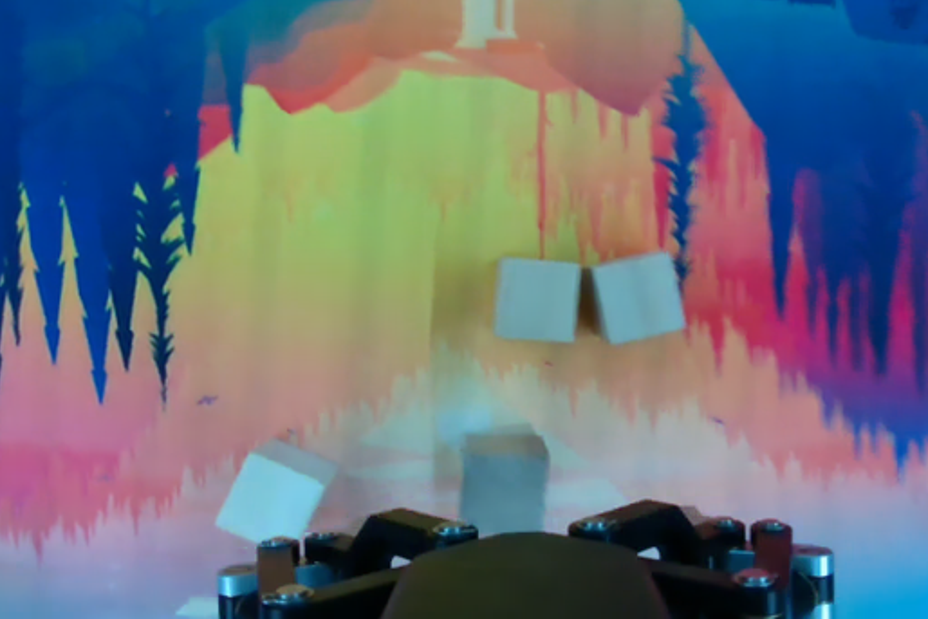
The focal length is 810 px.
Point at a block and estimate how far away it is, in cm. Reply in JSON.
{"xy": [287, 475], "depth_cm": 33.9}
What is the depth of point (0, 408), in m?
0.356
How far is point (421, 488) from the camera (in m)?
0.383
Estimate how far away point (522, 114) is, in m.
0.369
